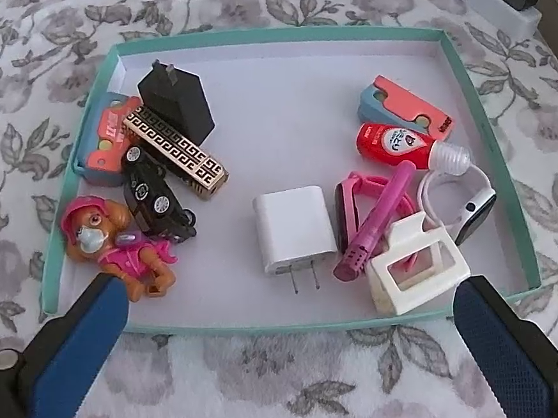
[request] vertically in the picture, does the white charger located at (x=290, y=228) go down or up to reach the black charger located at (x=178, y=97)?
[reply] up
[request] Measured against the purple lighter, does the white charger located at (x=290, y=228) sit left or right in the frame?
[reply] left
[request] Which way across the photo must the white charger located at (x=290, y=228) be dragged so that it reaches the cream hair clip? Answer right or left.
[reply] right
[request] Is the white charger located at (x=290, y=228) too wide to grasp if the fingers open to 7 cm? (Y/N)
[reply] N
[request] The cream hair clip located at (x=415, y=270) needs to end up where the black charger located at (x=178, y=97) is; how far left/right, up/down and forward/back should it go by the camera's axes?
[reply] left by 13.8 cm, up by 9.9 cm, forward by 3.8 cm
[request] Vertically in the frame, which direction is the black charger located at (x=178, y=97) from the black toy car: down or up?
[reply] up
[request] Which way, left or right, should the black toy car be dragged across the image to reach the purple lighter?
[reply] right
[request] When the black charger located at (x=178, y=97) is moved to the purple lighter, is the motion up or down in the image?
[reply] down
